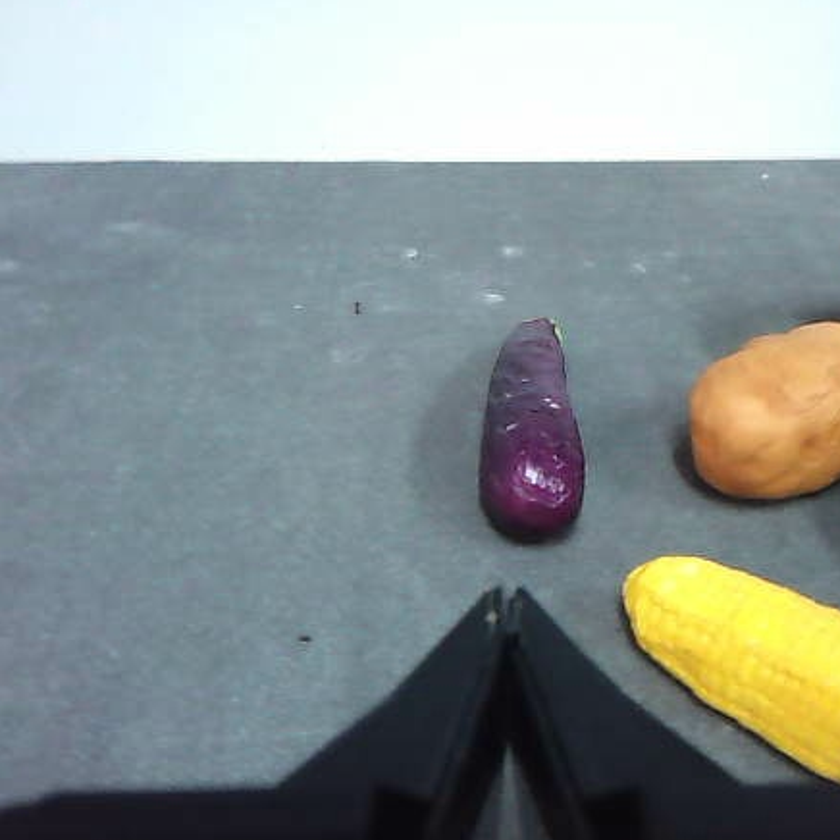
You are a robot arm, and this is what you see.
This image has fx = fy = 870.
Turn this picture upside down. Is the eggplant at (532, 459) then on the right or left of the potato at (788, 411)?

Right.

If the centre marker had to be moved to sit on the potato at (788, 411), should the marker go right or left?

Right.

